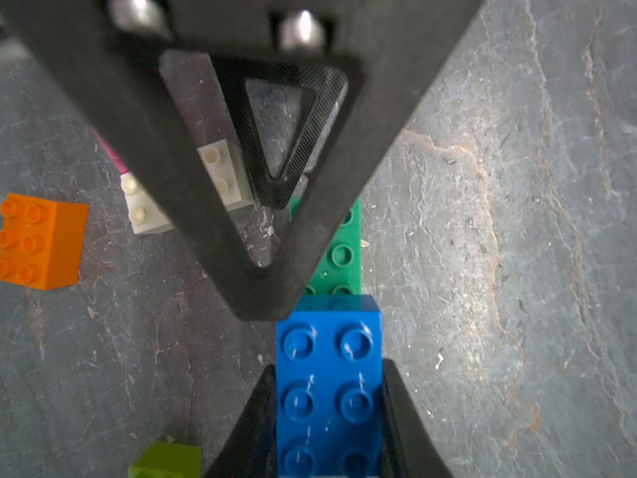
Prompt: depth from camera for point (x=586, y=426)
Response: It's about 14.2 cm away.

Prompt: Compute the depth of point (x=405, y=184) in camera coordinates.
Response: Maybe 14.9 cm.

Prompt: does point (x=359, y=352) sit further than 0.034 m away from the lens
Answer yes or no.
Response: yes

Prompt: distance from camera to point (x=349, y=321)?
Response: It's roughly 7.7 cm from the lens.

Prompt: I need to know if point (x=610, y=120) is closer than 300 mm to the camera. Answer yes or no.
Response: yes

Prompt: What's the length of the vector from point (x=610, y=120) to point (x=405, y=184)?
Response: I get 11.2 cm.

